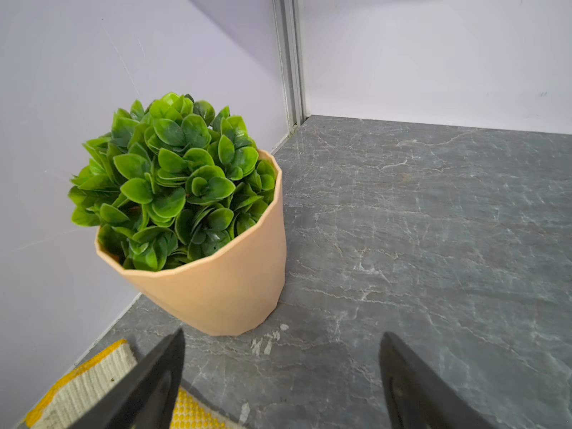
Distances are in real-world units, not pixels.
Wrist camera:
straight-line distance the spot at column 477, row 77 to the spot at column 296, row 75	0.303 metres
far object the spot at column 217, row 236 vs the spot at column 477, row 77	The spot at column 477, row 77
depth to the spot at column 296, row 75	0.491 metres
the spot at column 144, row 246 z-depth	0.156 metres
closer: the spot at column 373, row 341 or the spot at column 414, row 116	The spot at column 373, row 341
